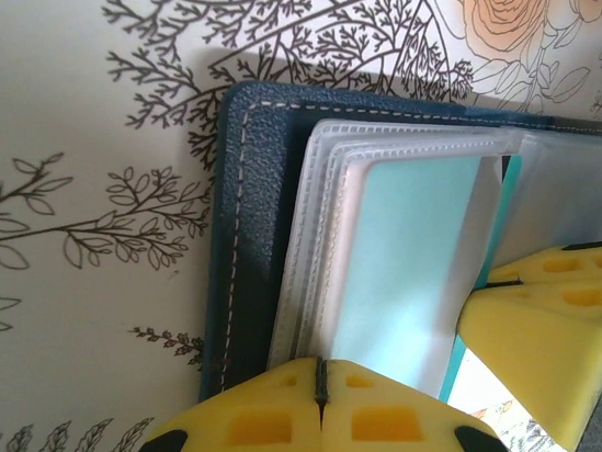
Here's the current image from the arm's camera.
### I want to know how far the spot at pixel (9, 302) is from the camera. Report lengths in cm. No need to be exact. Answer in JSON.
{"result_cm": 6}

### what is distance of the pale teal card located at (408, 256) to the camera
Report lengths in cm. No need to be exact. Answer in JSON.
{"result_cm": 10}

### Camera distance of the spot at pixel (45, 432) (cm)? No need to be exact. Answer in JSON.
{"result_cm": 7}

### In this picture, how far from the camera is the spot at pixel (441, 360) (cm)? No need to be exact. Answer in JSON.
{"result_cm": 12}

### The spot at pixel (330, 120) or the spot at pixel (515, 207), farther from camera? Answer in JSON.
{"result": "spot at pixel (515, 207)"}

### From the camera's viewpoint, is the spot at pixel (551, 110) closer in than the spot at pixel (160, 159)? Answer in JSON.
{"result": false}

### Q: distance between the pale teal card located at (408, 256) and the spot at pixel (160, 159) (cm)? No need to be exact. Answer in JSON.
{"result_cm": 6}

